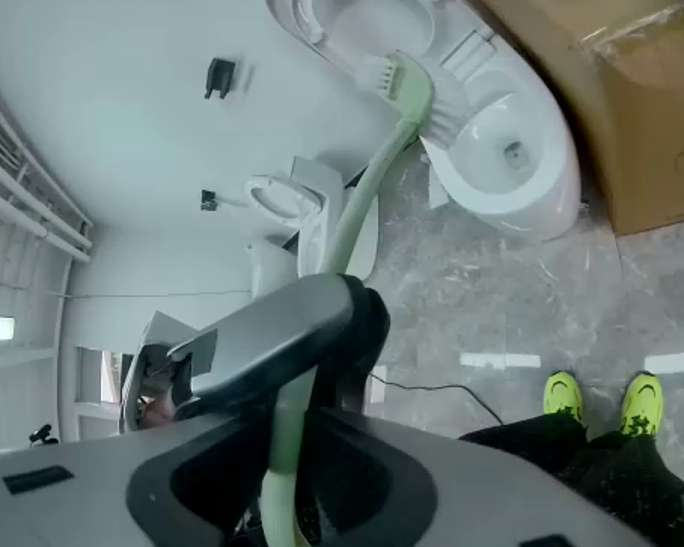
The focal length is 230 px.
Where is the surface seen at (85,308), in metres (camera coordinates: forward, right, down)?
(1.627, -3.024, 0.347)

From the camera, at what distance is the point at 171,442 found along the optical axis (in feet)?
0.16

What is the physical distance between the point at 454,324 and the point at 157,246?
313.2 cm

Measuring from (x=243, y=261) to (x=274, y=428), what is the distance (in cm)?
303.3

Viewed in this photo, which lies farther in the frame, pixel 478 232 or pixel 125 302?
pixel 125 302

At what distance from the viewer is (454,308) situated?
101.6cm

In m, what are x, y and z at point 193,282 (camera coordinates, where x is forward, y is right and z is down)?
(2.453, -1.839, 0.086)

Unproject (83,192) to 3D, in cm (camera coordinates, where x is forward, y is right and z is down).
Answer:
(128.2, -241.0, -90.1)

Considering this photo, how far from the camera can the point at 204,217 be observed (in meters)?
2.09

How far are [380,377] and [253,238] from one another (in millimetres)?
2144

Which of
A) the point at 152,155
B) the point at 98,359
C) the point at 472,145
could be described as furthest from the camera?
the point at 98,359

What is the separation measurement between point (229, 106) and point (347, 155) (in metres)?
0.80

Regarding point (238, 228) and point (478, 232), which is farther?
point (238, 228)

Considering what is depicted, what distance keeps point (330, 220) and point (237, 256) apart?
1973 mm

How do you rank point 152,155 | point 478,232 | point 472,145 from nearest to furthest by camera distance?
point 472,145 < point 478,232 < point 152,155

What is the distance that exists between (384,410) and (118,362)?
311.9 centimetres

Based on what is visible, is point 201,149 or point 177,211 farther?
point 177,211

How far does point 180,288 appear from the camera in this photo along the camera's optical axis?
92.58 inches

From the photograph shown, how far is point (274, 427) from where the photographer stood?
86 mm

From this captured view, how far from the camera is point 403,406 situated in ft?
3.57

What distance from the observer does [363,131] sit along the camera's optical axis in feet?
4.32

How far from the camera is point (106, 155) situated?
1046mm

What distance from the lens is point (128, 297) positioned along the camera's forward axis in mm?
1978
